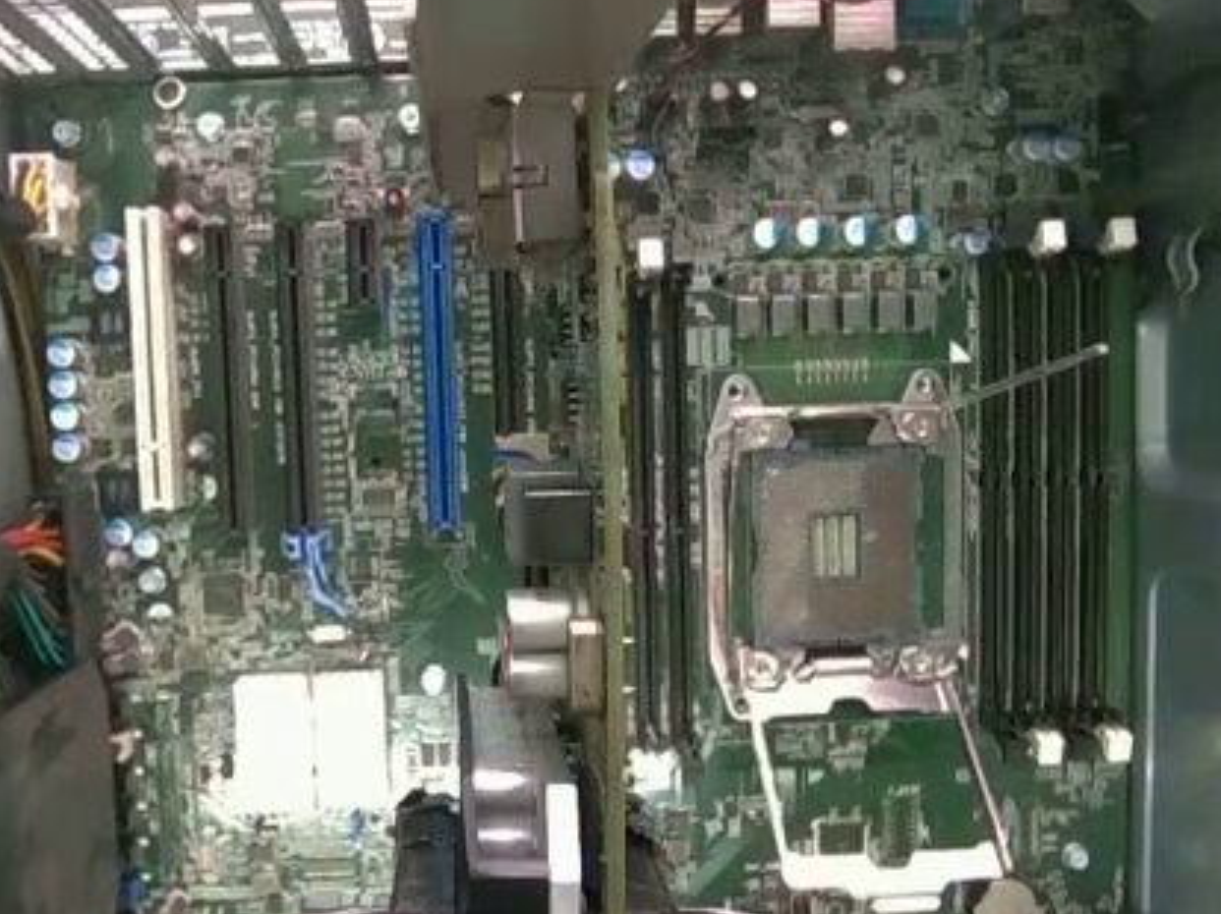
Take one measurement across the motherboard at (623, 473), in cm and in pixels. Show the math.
Actual span: about 31.4 cm
Edge pixels: (66, 473), (1128, 473)
Span in the image = 1128 - 66 = 1062 px
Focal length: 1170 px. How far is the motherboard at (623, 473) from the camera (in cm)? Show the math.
Distance from the camera = focal length * actual span / span in the image = 1170 * 31.4 / 1062 = 34.6 cm
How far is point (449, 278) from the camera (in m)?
0.334
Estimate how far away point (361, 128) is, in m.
0.335
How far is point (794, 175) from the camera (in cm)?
33.7
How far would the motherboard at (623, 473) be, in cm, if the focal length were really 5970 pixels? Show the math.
Distance from the camera = focal length * actual span / span in the image = 5970 * 31.4 / 1062 = 176.5 cm
